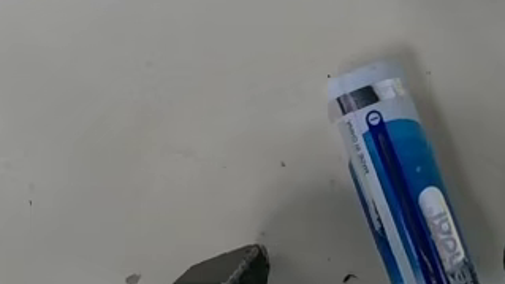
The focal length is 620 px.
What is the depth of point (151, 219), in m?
0.100
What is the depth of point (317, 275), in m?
0.103
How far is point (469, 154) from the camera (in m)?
0.107
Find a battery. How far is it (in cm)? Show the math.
Position in the image: (393, 165)
Edges: (370, 226), (448, 198)
Apparent span = √((448 − 370)² + (226 − 198)²) = 83 px
Real span ≈ 1.3 cm
Distance from the camera = focal length × real span / apparent span = 620 × 1.3 / 83 = 9.7 cm
